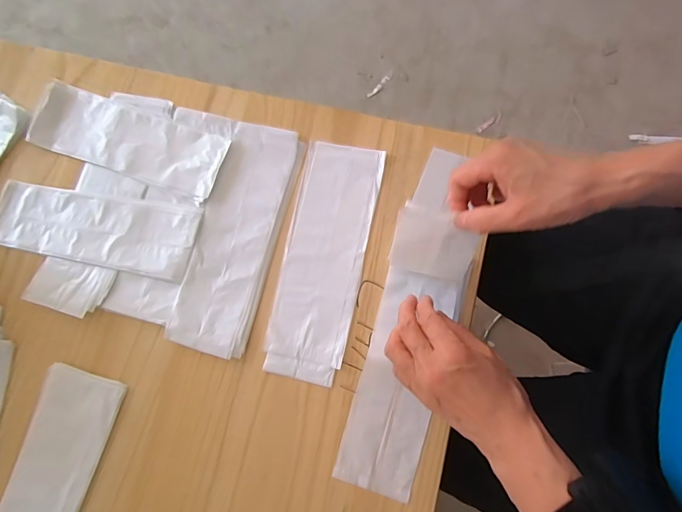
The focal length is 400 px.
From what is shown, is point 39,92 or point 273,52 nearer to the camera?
point 39,92

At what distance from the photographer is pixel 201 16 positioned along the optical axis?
41.37 inches

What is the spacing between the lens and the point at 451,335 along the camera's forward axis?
0.327 metres

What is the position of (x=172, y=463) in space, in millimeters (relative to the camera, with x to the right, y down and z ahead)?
(-172, 211, 411)

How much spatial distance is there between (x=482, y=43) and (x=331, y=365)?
3.158ft

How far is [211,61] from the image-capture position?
1.043m

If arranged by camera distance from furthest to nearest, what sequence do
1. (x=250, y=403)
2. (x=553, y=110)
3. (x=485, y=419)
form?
(x=553, y=110)
(x=250, y=403)
(x=485, y=419)

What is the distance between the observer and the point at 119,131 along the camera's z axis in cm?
48.1

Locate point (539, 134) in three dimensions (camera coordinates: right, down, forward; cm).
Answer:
(47.0, -28.9, 95.2)

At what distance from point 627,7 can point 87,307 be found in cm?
130.1

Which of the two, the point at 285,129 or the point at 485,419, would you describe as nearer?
the point at 485,419

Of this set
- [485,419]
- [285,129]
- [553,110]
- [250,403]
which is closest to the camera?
[485,419]

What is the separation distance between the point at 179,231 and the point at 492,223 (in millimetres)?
329

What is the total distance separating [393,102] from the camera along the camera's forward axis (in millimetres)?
997

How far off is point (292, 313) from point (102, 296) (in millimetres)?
209

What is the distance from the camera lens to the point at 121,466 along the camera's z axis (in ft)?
1.359

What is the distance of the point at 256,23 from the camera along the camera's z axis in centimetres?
103.2

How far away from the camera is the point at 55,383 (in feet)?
1.363

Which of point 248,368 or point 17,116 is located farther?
point 17,116

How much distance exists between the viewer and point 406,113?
1.003m

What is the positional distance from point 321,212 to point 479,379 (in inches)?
9.48

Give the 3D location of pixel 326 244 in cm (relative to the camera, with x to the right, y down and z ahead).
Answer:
(-1.6, -1.3, 44.3)

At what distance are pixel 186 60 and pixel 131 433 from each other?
0.958m
